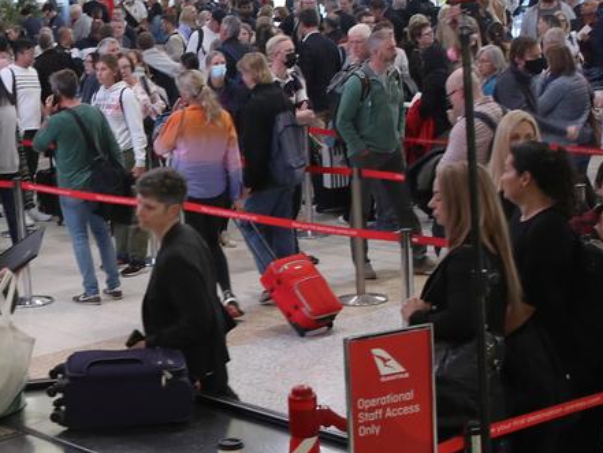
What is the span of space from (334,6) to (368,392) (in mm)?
17300

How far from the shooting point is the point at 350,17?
1908cm

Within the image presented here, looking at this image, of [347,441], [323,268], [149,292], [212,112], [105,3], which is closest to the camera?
[347,441]

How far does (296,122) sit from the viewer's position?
9.92 metres

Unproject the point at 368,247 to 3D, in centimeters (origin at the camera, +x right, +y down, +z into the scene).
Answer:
(52, 16, 1212)

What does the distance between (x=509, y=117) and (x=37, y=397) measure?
9.67ft

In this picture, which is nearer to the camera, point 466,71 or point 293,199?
point 466,71

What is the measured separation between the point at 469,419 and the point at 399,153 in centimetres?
559

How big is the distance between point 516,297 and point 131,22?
1740 centimetres

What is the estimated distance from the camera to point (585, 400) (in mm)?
5381

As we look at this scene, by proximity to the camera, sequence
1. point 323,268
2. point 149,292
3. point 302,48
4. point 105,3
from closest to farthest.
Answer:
point 149,292, point 323,268, point 302,48, point 105,3

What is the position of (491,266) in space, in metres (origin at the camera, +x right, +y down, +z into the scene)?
(0.64, 0.14, 5.26)

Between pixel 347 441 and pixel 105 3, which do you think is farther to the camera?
pixel 105 3

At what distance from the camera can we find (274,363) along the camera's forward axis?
8.77 metres

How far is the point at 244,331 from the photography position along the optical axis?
962 cm

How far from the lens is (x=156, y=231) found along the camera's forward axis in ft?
18.7

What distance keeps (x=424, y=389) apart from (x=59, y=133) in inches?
256

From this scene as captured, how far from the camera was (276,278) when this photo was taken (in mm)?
9549

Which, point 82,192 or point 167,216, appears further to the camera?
point 82,192

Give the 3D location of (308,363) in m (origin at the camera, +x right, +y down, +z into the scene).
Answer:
(0.04, 0.78, 8.72)

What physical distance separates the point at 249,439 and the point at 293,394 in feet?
1.79

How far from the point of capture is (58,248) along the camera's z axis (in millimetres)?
13216

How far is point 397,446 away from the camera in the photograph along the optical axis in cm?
438
